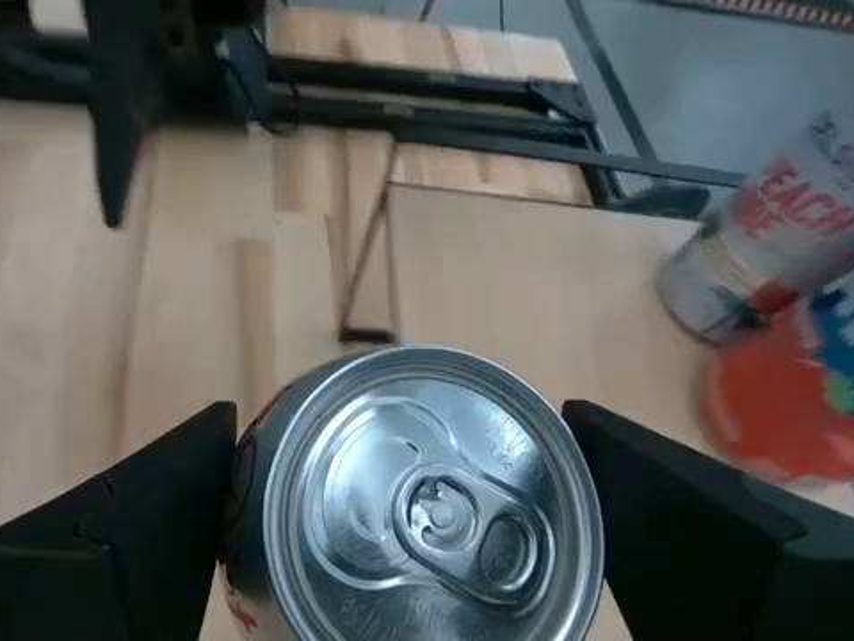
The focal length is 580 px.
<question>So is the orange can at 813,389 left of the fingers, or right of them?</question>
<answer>right</answer>
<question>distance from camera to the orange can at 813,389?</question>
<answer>19.7 centimeters</answer>
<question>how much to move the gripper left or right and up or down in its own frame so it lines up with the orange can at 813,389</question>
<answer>14.8 centimeters right / 3.4 centimeters down</answer>
